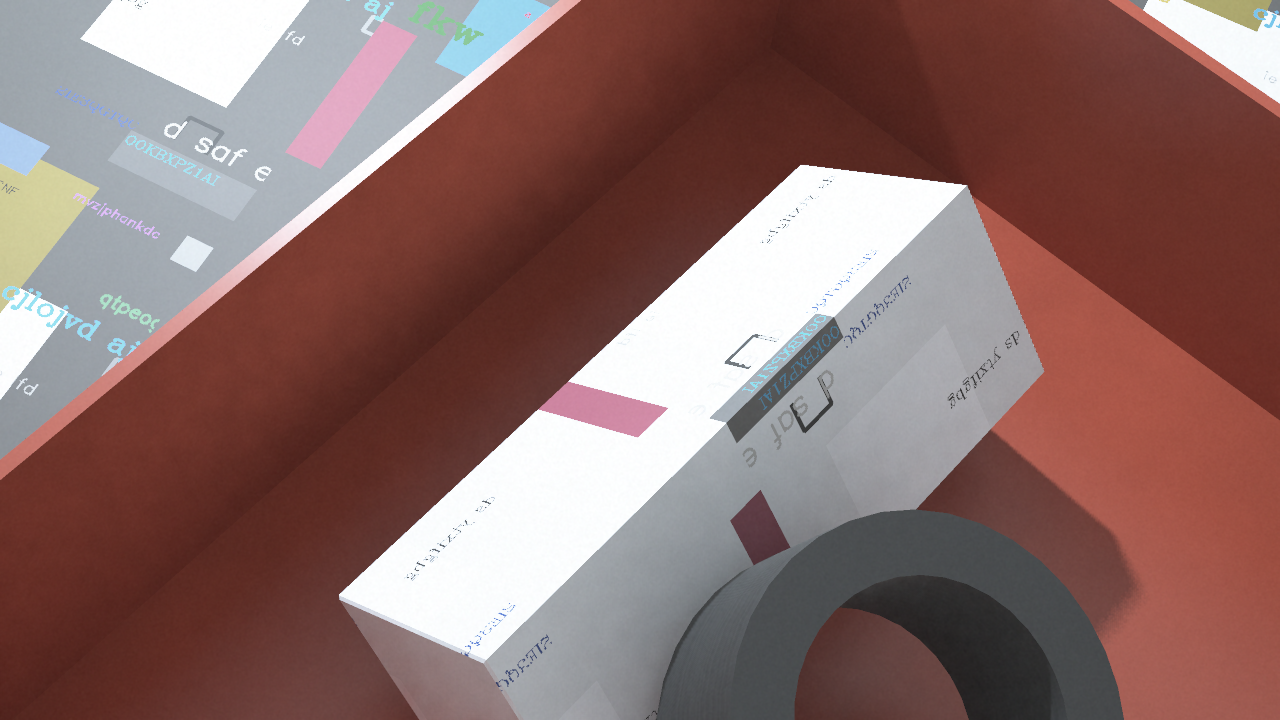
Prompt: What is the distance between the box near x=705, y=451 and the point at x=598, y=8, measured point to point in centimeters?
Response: Around 13.8 centimetres

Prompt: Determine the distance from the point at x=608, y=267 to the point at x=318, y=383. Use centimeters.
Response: Around 11.5 centimetres

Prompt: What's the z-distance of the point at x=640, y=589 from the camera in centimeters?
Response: Around 57.0 centimetres

